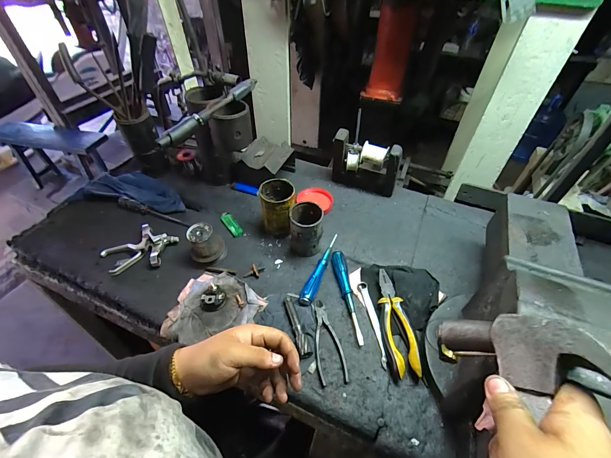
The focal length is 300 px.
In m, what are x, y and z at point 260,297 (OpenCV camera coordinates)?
(-0.089, 0.134, 0.583)

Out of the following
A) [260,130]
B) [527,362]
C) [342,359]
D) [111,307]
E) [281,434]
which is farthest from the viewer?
[260,130]

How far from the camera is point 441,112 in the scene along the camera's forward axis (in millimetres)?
2435

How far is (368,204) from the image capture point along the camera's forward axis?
2.499ft

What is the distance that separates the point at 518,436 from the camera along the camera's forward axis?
0.16m

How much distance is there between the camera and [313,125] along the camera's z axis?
130.4 centimetres

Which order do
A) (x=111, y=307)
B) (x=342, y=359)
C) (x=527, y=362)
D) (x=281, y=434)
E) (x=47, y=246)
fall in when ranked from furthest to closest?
(x=281, y=434), (x=47, y=246), (x=111, y=307), (x=342, y=359), (x=527, y=362)

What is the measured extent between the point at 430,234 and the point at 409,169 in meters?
0.45

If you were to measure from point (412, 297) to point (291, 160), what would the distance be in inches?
18.57

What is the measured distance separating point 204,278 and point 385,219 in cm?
43.5

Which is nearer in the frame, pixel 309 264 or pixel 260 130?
pixel 309 264

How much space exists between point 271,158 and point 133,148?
353 mm

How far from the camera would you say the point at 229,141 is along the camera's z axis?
2.177ft

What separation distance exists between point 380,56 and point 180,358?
85.6 centimetres

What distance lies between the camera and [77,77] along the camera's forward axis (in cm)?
70.2

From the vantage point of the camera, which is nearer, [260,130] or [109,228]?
[109,228]

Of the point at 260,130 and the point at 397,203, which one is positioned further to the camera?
the point at 260,130

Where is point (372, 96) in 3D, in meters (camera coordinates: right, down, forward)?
(0.201, -0.396, 0.888)

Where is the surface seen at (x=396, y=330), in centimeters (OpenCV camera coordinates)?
(16.3, 18.3, 53.3)

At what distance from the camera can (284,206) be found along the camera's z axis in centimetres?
62.1

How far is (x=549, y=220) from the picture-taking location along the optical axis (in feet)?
1.69

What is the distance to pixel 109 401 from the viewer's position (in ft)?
0.67

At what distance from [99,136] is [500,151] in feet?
8.75
